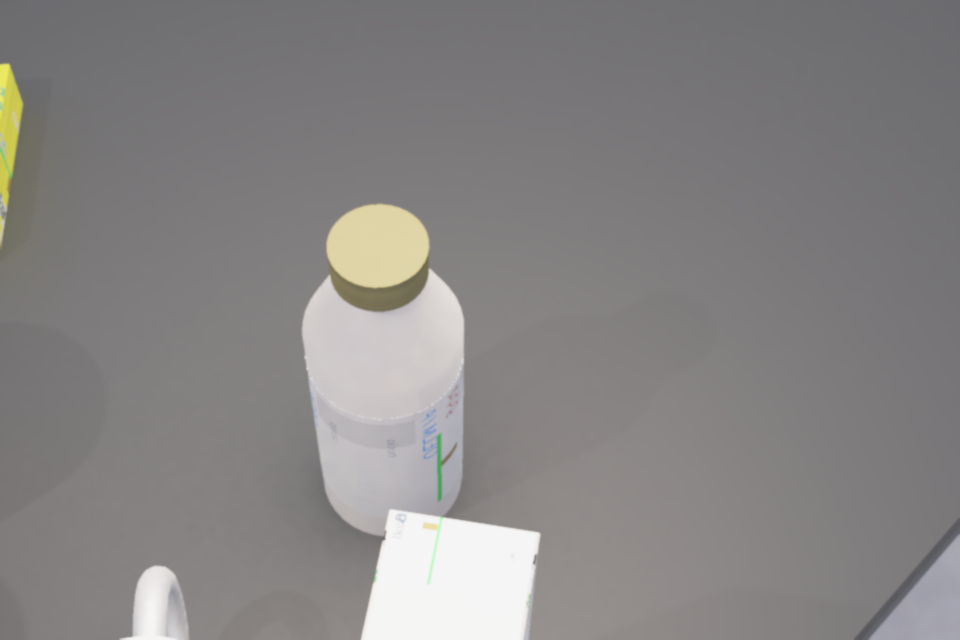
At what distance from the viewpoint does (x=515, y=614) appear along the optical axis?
393 millimetres

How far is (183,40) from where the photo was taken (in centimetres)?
70.3

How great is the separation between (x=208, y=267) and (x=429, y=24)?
16.0 cm

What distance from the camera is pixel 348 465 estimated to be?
0.53 meters

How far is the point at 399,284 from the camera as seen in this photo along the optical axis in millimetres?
459

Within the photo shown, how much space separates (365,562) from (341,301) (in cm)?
13.0

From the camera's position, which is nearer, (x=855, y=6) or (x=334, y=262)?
(x=334, y=262)

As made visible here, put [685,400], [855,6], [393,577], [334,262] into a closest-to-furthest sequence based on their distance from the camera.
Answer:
[393,577]
[334,262]
[685,400]
[855,6]

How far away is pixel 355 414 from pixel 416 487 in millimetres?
54

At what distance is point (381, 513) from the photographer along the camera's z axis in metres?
0.56

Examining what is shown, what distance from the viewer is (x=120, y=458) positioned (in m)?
0.59

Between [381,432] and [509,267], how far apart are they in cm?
14.9

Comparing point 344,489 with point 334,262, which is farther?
point 344,489

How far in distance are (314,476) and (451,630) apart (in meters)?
0.20

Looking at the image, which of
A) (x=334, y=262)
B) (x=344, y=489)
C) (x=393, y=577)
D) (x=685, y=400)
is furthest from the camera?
(x=685, y=400)

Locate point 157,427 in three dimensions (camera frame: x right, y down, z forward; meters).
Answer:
(-0.121, 0.040, 0.596)

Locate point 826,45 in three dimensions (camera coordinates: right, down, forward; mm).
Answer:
(155, -123, 707)

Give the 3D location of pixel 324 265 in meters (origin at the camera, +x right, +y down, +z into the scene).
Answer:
(-0.063, -0.022, 0.637)

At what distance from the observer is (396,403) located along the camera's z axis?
0.49 meters

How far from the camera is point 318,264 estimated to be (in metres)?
0.64

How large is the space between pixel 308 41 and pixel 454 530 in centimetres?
35.4

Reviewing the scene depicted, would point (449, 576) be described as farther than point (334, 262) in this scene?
No

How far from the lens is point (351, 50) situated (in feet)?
2.30
